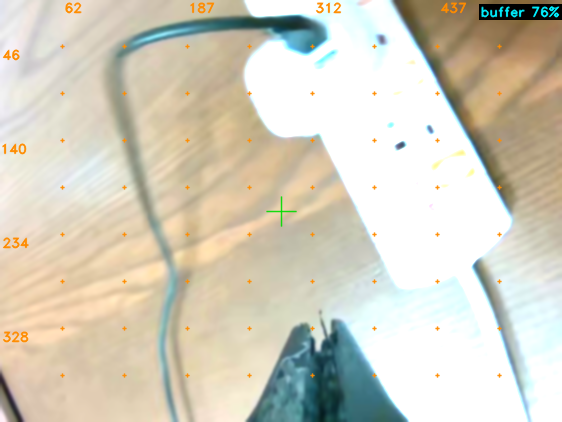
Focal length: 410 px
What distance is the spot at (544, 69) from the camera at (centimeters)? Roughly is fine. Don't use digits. Twenty centimetres.
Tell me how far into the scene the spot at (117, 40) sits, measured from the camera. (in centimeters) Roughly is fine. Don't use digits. Thirty-four centimetres.
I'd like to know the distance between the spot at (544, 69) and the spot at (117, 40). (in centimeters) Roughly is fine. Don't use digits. Thirty-one centimetres.
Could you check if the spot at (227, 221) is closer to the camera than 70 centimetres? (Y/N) Y.
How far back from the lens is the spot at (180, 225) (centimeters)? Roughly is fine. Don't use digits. Thirty-three centimetres.
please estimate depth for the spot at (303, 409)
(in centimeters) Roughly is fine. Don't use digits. Six centimetres.
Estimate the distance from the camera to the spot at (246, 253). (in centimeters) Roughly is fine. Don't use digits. Thirty centimetres.
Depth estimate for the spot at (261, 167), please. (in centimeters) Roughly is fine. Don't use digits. Twenty-nine centimetres.
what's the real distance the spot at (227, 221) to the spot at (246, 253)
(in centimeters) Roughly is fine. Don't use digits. Three centimetres.
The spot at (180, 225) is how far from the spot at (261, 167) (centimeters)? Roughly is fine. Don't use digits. Nine centimetres.
